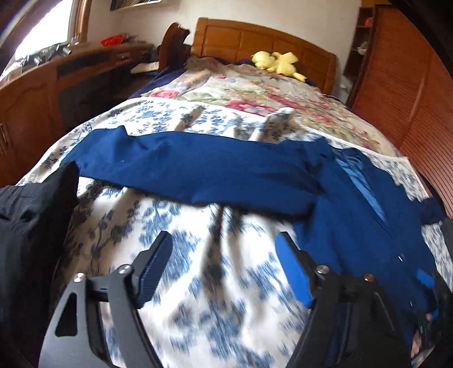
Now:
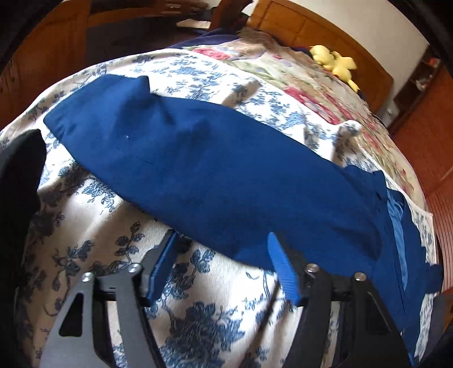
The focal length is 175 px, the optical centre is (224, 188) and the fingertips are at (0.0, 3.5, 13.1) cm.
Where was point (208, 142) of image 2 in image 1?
[169, 152]
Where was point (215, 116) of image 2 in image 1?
[171, 138]
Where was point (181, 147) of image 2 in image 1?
[154, 158]
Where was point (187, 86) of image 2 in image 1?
[150, 125]
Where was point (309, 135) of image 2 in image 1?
[241, 131]
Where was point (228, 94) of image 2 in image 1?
[178, 123]
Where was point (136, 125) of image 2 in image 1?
[125, 154]
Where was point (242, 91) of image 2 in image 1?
[188, 118]
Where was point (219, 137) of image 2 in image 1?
[175, 148]
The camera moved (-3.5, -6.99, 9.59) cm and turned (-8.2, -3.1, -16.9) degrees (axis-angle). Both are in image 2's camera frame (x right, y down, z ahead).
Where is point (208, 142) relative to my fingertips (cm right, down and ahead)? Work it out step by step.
Same point in image 1: (169, 152)
Lens distortion: too large to triangulate
Depth ≈ 15.2 cm
Right of the camera = (x - centre x) · depth / focal length = (208 - 224) · 15.2 / 175 = -1.4 cm
Down from the camera = (y - centre y) · depth / focal length = (142 - 188) · 15.2 / 175 = -4.0 cm
Offset = (right, down, depth) - fingertips = (-1.4, -4.0, 15.2) - (0.0, 3.5, 13.1) = (-1.4, -7.5, 2.1) cm
Between the fingers? no
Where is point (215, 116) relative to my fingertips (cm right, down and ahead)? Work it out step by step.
Same point in image 1: (171, 138)
Lens distortion: too large to triangulate
Depth ≈ 17.5 cm
Right of the camera ≈ -1.0 cm
Down from the camera ≈ -7.6 cm
Offset = (right, down, depth) - fingertips = (-1.0, -7.6, 17.5) - (0.0, 3.5, 13.1) = (-1.0, -11.1, 4.4) cm
Between the fingers? no
